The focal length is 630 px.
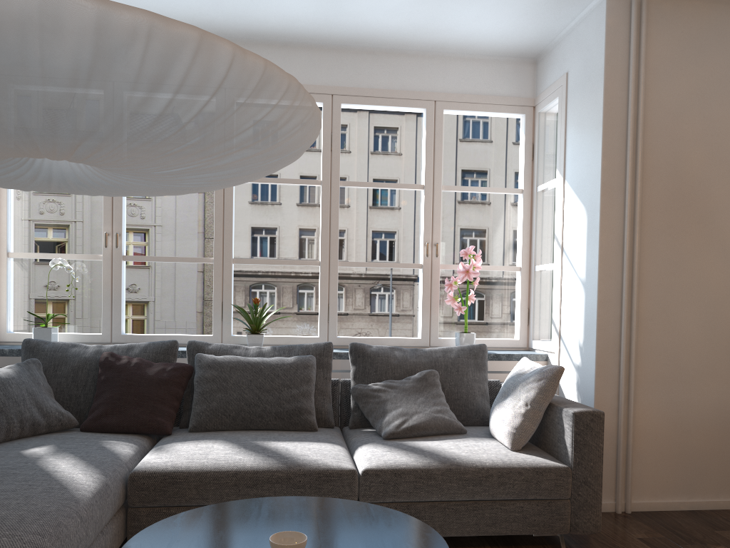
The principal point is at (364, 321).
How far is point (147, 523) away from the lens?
2.58 metres

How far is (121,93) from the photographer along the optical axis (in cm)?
125

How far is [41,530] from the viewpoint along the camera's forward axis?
186 cm

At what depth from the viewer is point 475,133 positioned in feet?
175

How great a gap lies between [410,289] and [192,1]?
53730 millimetres

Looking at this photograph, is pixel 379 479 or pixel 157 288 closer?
pixel 379 479

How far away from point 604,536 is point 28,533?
2516mm

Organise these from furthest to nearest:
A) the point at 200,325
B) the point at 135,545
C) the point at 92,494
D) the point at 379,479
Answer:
the point at 200,325, the point at 379,479, the point at 92,494, the point at 135,545

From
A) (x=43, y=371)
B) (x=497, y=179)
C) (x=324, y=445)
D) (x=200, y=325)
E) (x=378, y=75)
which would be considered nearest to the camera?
(x=324, y=445)

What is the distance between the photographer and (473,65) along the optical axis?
4.25 m

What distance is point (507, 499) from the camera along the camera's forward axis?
2.80 metres

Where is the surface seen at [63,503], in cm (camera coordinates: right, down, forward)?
(-100, 60, 209)

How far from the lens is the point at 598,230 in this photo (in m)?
3.40

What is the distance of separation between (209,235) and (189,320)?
8.08m

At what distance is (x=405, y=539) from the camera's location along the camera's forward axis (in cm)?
171

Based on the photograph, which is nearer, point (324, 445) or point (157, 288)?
point (324, 445)

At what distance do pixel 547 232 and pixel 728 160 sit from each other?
2577 cm

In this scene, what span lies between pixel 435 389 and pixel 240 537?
1.90 metres

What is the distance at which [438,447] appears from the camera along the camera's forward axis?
2976 millimetres

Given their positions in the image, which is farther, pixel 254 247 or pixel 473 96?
pixel 254 247

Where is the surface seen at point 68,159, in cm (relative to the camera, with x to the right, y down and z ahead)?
(-73, -40, 156)

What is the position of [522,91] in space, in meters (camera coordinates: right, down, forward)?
(1.07, -1.56, 4.29)

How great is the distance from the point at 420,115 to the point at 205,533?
58155 mm
